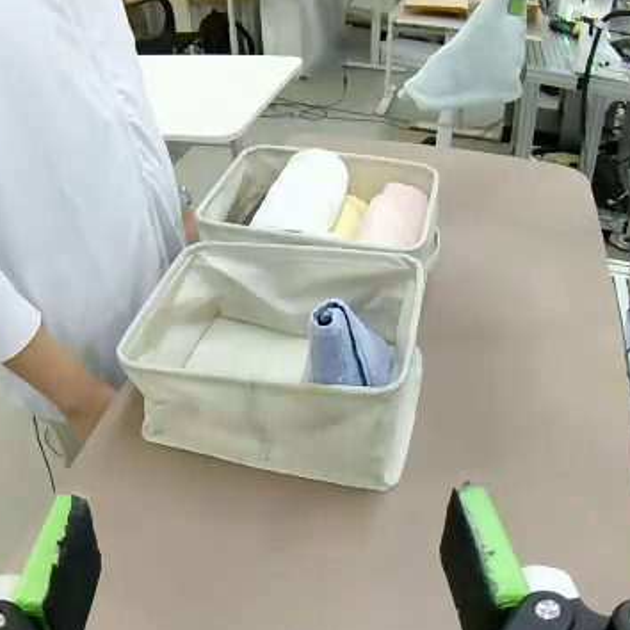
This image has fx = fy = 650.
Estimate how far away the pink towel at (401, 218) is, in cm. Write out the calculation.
Real size ~ 7.7 cm
Edge pixels: (367, 209), (424, 224)
Apparent size = sqrt((424 - 367)**2 + (224 - 209)**2) = 59 px
Distance from the camera = focal length * real size / apparent size = 650 * 7.7 / 59 = 84.8 cm
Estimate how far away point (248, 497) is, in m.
0.624
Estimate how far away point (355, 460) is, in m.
0.602
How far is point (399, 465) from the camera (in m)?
0.630
